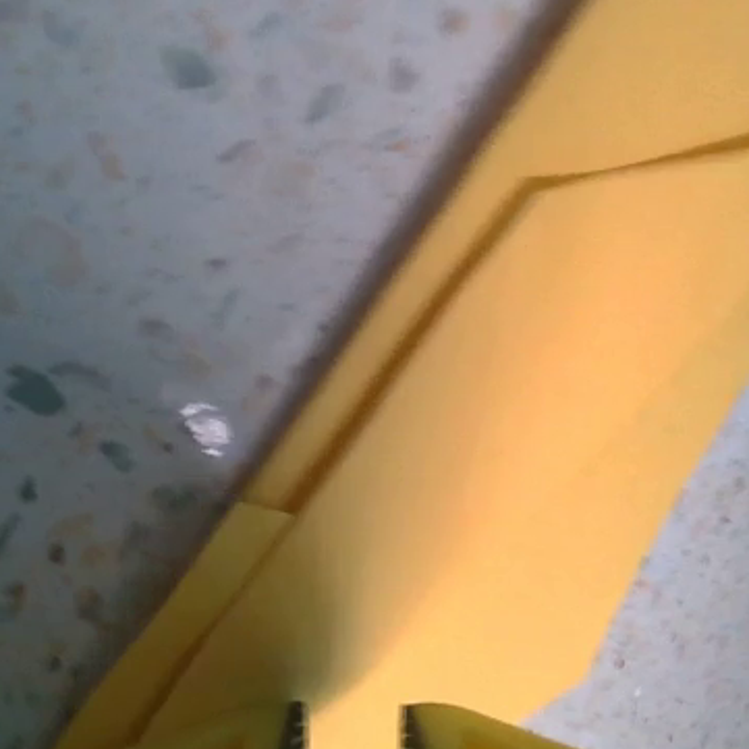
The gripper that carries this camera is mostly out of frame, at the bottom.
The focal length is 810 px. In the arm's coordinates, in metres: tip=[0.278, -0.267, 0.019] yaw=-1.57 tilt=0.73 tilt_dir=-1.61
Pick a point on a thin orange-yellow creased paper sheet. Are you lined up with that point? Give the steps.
Thin orange-yellow creased paper sheet: pixel (436, 538)
Spot straight below the gripper: (315, 705)
Offset right in the picture ≈ 0.020 m
Offset up in the picture ≈ 0.016 m
Picture right, in the arm's axes = (cos(yaw), sin(yaw)) = (cos(-1.57), sin(-1.57)) = (0.001, -1.000)
Picture up, in the arm's axes = (-sin(yaw), cos(yaw)) = (1.000, 0.001)
Move = offset right × picture right + offset up × picture up = 0.020 × (0.001, -1.000) + 0.016 × (1.000, 0.001) = (0.016, -0.020) m
New position = tip + move = (0.278, -0.267) + (0.016, -0.020) = (0.294, -0.287) m
Length of the move = √(0.016² + (-0.020)²) = 0.026 m
Lined up (within 0.02 m)? 0.026 ≥ 0.02, so no
